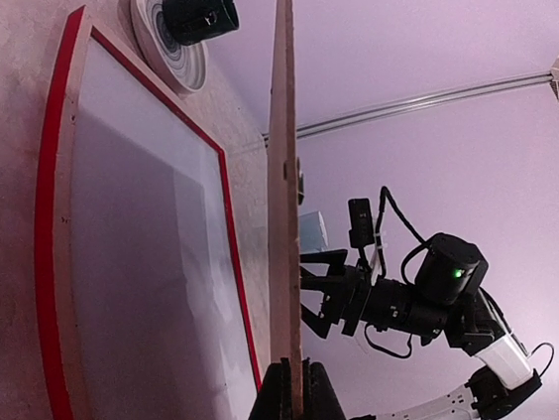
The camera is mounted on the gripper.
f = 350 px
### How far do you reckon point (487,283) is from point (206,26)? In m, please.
Roughly 0.861 meters.

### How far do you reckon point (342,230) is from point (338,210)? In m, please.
Roughly 0.055 meters.

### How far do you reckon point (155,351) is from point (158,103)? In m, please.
Roughly 0.264 meters.

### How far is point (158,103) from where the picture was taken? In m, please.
It's about 0.372 meters away.

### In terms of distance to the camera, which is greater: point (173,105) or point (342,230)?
Point (342,230) lies farther out.

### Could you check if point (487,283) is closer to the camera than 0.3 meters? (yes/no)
No.

